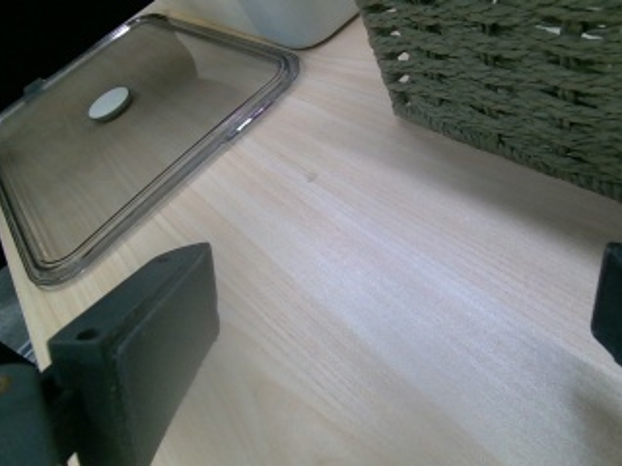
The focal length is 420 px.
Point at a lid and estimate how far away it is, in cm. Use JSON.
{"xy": [94, 146], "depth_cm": 30.5}
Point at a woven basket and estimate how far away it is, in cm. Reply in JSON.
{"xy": [617, 92], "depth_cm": 11.7}
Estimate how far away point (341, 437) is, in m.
0.131
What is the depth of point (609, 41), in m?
0.109
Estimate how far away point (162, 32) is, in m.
0.400
